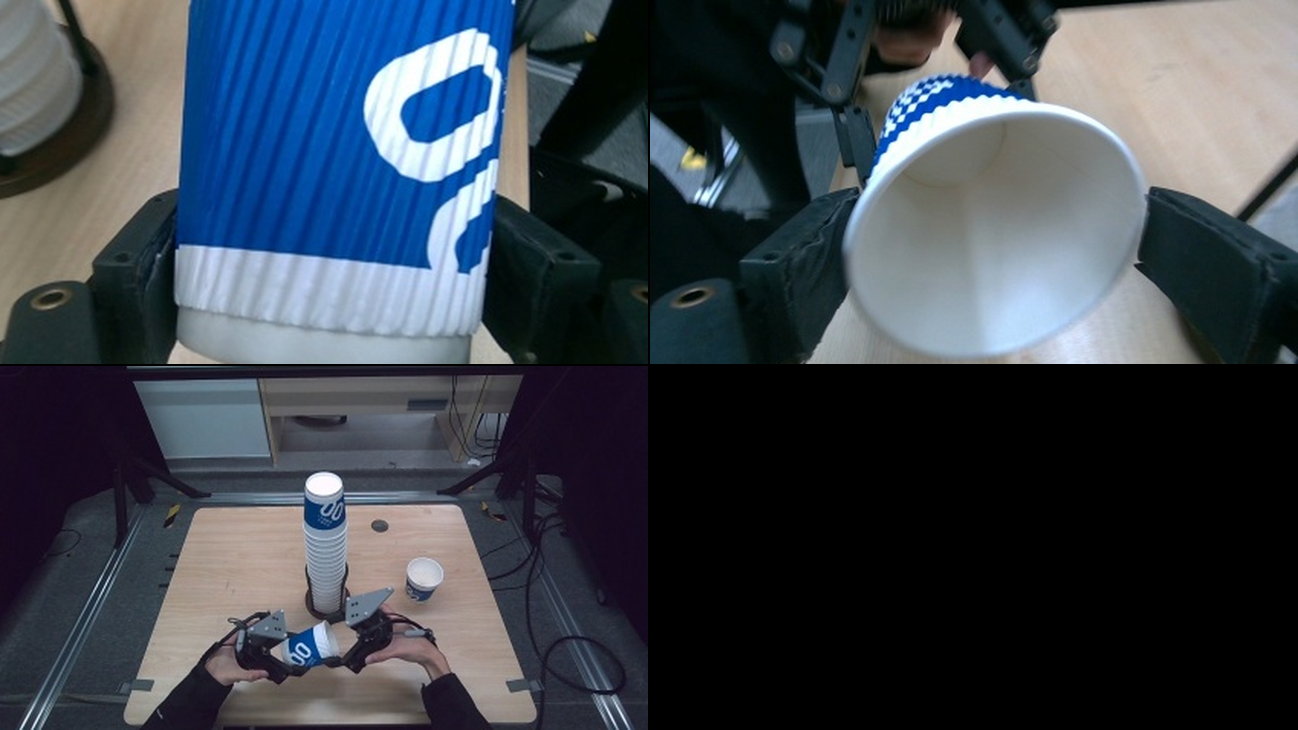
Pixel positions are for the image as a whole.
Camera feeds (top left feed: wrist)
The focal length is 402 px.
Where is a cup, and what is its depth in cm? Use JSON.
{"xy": [334, 154], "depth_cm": 5.7}
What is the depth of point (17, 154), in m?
0.175
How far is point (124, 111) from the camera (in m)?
0.208
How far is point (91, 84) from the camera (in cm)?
19.9
